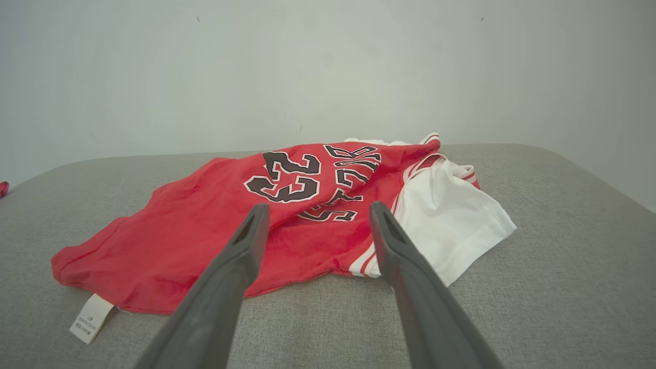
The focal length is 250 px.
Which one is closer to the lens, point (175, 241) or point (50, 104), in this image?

point (175, 241)

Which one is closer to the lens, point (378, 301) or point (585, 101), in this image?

point (378, 301)

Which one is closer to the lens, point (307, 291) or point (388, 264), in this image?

point (388, 264)

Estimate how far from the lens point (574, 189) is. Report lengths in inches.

12.1 in

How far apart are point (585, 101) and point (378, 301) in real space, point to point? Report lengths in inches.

28.5 in

